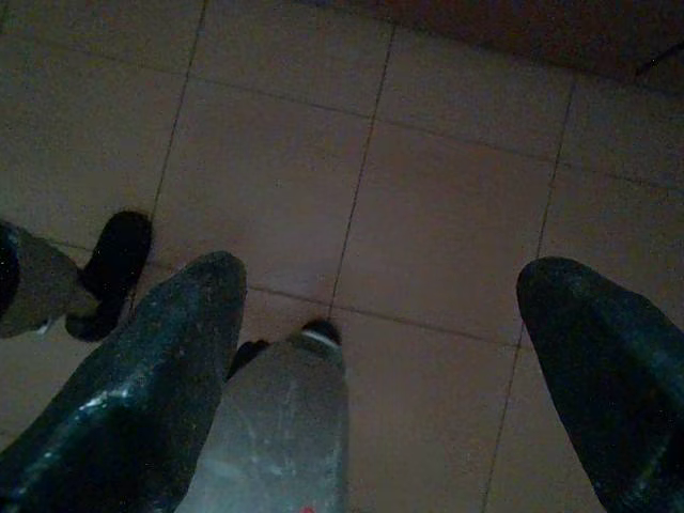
The distance from the camera to the point at 321,221 comes out to 65.5 centimeters.
The distance from the camera to the point at 364,364 comes out to 64.7 centimeters.
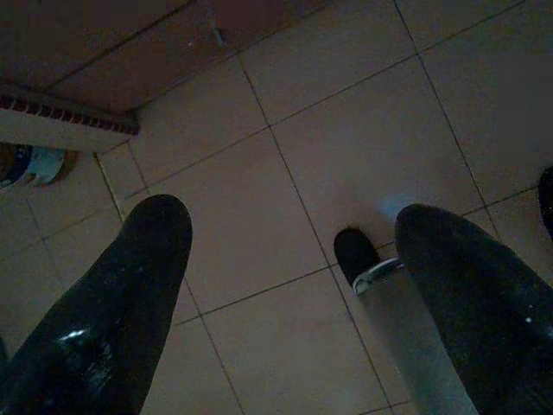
The distance from the camera to the point at 489,110 comes out to 58.6 centimeters.
The distance from the camera to the point at 54,171 comes out to 69.5 centimeters.
